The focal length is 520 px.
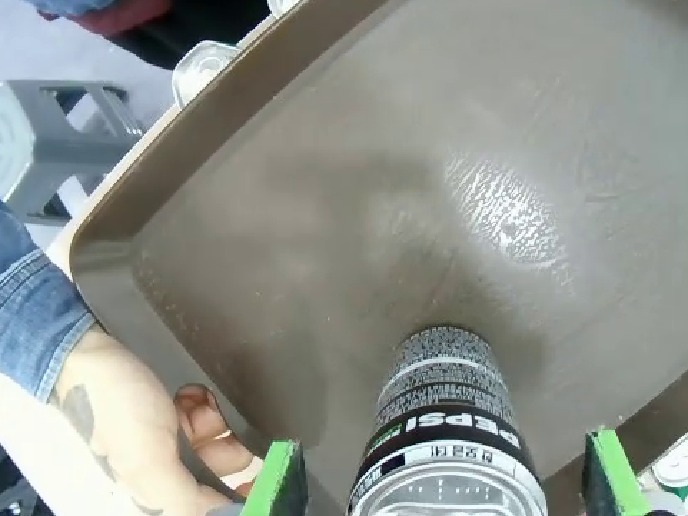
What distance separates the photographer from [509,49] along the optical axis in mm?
222

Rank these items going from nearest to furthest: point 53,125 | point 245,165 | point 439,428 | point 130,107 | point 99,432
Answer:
point 439,428 < point 99,432 < point 245,165 < point 53,125 < point 130,107

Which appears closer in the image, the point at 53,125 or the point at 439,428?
the point at 439,428

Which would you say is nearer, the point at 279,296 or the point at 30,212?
the point at 279,296

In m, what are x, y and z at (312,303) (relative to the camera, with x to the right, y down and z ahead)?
(-0.016, 0.023, 0.256)

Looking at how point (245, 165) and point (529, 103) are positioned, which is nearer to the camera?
point (529, 103)

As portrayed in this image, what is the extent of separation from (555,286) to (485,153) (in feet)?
0.24

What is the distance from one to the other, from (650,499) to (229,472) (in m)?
0.22

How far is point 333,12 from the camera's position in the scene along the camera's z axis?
0.22 metres

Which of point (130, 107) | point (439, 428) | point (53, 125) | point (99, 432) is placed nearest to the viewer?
point (439, 428)

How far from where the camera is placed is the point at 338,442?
0.27 metres

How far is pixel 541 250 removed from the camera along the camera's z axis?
0.765 ft

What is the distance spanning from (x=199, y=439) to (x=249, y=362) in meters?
0.05

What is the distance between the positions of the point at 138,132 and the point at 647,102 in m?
1.29

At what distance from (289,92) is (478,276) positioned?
0.13 meters

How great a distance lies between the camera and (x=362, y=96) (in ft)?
0.78

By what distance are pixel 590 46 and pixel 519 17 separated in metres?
0.04

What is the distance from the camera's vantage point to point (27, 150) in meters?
0.92

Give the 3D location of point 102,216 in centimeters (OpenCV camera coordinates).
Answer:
(-12.2, -2.2, 24.3)

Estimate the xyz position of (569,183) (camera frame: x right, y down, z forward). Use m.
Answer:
(0.105, -0.036, 0.226)

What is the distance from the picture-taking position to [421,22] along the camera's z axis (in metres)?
0.23

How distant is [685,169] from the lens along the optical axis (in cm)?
21.4

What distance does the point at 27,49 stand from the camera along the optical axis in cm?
138.1
